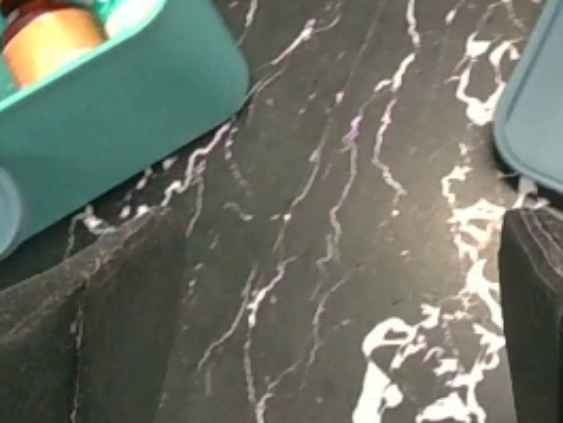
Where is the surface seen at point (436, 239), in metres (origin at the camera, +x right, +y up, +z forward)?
(0.067, -0.012, 0.358)

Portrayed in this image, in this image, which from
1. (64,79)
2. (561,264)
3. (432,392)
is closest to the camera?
(561,264)

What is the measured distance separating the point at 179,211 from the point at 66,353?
29.1 centimetres

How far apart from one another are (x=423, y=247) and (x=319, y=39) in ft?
0.353

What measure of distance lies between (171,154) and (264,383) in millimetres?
111

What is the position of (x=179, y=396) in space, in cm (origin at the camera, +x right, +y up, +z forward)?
(-4.2, -7.8, 37.3)

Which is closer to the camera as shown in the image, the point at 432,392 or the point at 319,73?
the point at 432,392

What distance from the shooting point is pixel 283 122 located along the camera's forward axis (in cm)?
38.1

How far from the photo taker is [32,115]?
0.924ft

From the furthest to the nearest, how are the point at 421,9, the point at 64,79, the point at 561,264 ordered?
the point at 421,9 → the point at 64,79 → the point at 561,264

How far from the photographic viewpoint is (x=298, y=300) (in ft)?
1.206

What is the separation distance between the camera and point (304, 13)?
1.270ft

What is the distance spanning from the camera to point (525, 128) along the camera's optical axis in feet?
1.162

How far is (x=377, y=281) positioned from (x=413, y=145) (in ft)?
0.202

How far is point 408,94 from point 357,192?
0.163 ft

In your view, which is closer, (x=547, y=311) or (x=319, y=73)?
(x=547, y=311)

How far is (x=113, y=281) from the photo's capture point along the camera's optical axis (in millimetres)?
111

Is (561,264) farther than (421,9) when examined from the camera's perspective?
No

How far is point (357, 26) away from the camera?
0.381m

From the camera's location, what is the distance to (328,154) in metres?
0.374

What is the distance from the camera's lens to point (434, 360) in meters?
0.351

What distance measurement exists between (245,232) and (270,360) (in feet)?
0.184

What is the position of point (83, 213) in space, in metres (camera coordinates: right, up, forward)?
(-0.088, 0.000, 0.395)
